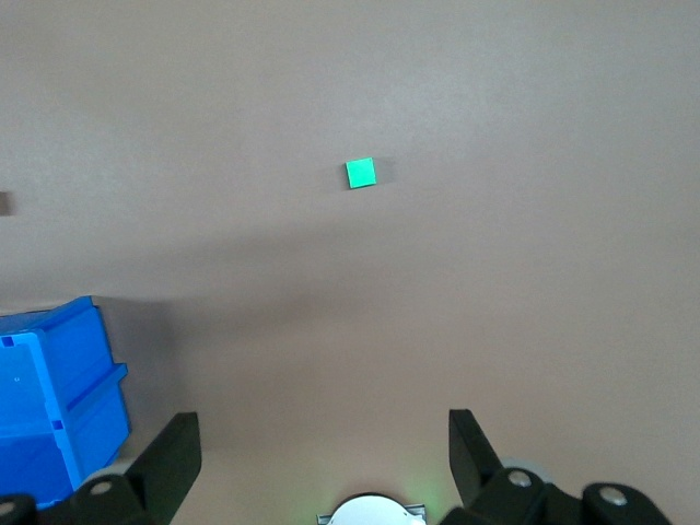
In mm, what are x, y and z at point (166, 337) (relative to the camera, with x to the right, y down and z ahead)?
(-291, 115, 660)

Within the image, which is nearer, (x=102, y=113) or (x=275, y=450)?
(x=102, y=113)

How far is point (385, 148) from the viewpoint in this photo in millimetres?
585

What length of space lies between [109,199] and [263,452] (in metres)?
0.467

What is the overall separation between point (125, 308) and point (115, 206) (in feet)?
0.520

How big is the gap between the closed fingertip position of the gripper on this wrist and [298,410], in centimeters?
55.8

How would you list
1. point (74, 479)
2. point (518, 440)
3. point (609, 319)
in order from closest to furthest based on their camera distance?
point (74, 479), point (609, 319), point (518, 440)

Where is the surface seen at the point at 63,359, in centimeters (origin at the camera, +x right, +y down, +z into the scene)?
(-38.2, 12.6, 55.4)

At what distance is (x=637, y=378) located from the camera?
0.664m

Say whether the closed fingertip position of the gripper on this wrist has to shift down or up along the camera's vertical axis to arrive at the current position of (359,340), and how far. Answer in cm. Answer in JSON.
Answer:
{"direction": "down", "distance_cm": 5.9}

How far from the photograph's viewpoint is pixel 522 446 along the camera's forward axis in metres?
0.697

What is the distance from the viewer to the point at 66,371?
1.824 ft

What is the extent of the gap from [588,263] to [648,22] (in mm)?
321

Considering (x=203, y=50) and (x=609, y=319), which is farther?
(x=609, y=319)

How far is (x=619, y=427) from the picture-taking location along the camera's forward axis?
26.98 inches

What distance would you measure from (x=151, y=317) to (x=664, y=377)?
31.90 inches

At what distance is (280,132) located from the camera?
22.94 inches

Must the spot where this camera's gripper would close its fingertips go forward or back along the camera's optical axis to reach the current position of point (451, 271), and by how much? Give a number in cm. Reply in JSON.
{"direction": "forward", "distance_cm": 46.2}

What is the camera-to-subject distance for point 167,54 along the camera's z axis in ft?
1.836

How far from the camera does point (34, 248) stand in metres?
0.628

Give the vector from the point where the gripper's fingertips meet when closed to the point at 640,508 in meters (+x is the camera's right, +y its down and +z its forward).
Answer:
(0.073, -0.007, -0.072)

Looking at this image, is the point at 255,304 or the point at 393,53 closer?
the point at 393,53

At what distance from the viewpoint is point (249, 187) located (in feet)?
1.973

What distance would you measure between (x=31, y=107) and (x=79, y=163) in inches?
3.66

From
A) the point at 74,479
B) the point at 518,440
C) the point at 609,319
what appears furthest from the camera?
the point at 518,440

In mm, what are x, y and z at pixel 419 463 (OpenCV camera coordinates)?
(112, 335, 708)

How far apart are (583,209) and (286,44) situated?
47.0 centimetres
